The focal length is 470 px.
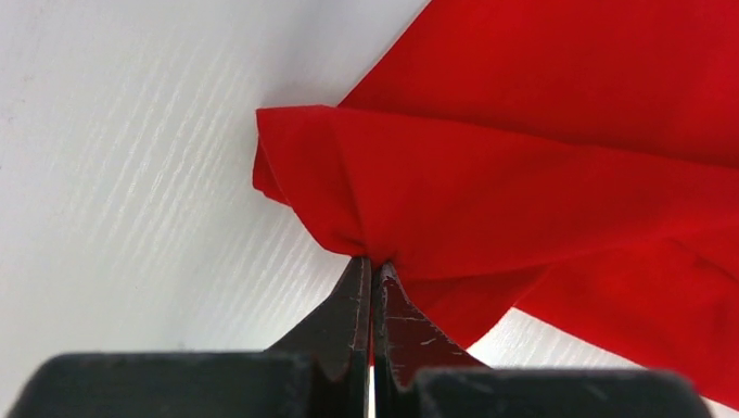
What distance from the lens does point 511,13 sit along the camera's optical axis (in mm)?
175

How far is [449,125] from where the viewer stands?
165mm

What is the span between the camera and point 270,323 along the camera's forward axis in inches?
7.71

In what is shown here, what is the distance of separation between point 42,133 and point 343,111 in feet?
0.365

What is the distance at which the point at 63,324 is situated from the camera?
0.187 metres

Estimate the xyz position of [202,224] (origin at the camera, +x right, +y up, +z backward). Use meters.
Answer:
(-0.066, -0.006, -0.184)

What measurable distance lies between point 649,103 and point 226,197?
17.3 cm

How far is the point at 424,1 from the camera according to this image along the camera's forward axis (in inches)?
6.84

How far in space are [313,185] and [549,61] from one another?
0.104m

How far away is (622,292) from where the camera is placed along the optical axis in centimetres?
20.1

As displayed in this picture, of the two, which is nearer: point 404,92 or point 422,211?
point 422,211

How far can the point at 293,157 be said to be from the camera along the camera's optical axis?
156 mm

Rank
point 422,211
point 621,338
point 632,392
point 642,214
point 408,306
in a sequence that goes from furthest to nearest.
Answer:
point 621,338 > point 642,214 > point 422,211 > point 408,306 > point 632,392

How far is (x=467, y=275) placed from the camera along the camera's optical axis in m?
0.162

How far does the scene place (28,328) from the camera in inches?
7.32

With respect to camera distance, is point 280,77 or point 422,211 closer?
point 422,211

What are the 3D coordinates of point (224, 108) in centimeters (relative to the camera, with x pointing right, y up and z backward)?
(-5.4, 3.8, -17.5)

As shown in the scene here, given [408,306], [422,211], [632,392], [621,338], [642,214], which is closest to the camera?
[632,392]

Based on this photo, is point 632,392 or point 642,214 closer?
point 632,392

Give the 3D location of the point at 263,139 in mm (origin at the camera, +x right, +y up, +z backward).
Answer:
(-37, 24, -163)

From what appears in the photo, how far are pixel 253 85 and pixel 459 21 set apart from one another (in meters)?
0.080

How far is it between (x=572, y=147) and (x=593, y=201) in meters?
0.022

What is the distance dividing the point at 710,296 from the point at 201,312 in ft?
0.726
